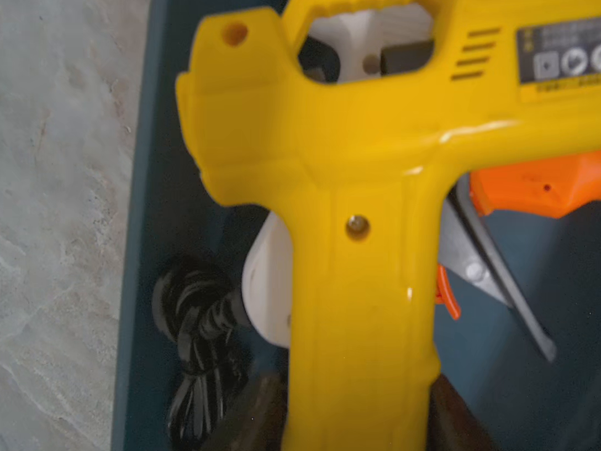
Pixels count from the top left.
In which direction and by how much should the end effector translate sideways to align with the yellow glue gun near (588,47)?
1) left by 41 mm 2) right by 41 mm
2
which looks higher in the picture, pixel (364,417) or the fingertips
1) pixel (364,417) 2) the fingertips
2
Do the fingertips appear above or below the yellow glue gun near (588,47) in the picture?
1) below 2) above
1
